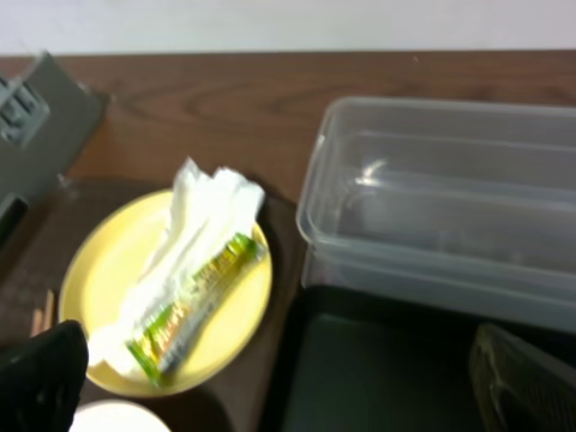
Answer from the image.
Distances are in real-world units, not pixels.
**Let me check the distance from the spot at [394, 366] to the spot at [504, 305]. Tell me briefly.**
~9.0 cm

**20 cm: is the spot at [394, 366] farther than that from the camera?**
yes

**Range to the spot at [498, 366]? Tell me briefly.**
It's 8.6 cm away.

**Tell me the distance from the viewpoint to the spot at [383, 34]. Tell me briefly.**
47.3 cm or so.

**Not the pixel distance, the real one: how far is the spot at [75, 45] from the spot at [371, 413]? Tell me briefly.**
About 62.1 cm.

